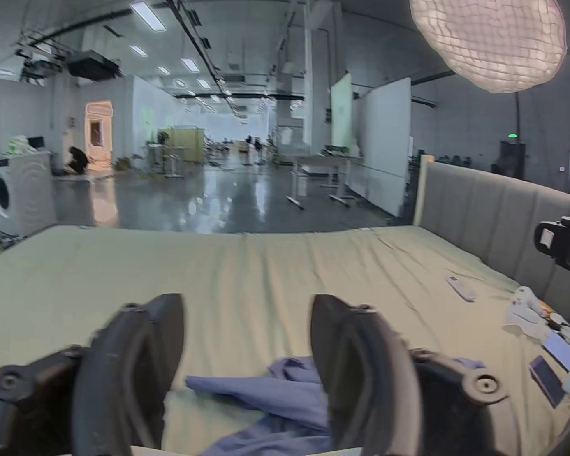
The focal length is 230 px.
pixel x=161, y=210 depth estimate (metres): 2.85
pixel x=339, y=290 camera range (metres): 0.67
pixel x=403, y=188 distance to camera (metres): 2.67
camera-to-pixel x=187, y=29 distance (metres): 3.69
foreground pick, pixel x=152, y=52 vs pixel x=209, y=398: pixel x=209, y=398
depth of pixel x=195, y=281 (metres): 0.65
